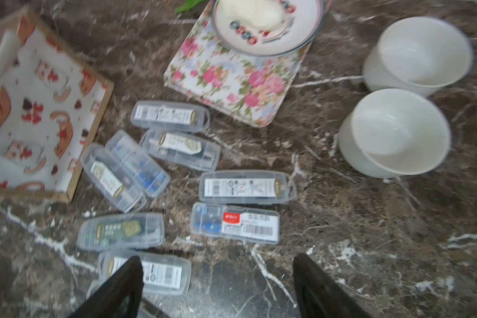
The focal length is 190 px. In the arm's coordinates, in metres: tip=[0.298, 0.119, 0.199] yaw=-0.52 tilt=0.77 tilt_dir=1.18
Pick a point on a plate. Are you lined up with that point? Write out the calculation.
Plate: at (303, 6)
Going straight down, the gripper lands at: (234, 237)
Error right in the picture ≈ 0.133 m
Error up in the picture ≈ 0.366 m
Picture right, in the arm's axes = (cos(yaw), sin(yaw)) = (cos(-0.52), sin(-0.52)) = (0.868, -0.497)
Picture up, in the arm's axes = (-sin(yaw), cos(yaw)) = (0.497, 0.868)
Move = error right · picture right + error up · picture up = 0.133 · (0.868, -0.497) + 0.366 · (0.497, 0.868) = (0.297, 0.252) m
Goal = tip + move = (0.298, 0.119) + (0.297, 0.252) = (0.595, 0.371) m
Length of the move = √(0.297² + 0.252²) = 0.390 m
Lined up (within 0.02 m)? 0.390 ≥ 0.02, so no
